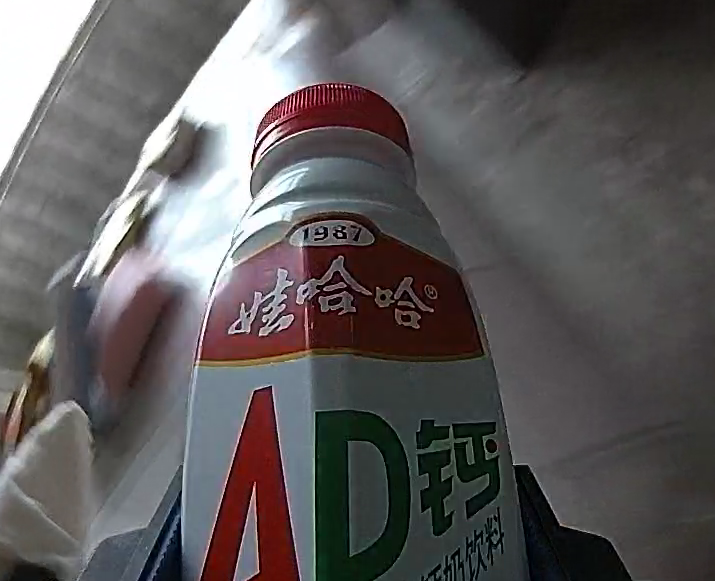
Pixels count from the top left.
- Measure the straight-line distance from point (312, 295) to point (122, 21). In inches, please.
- Roughly 91 in in a straight line.
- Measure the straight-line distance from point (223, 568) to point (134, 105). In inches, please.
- Roughly 94 in in a straight line.
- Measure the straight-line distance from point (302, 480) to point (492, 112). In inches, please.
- Roughly 39 in in a straight line.
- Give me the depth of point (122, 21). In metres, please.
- Estimated at 2.00 m.
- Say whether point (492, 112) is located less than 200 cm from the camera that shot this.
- yes
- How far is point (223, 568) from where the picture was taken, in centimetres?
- Close to 8 cm.
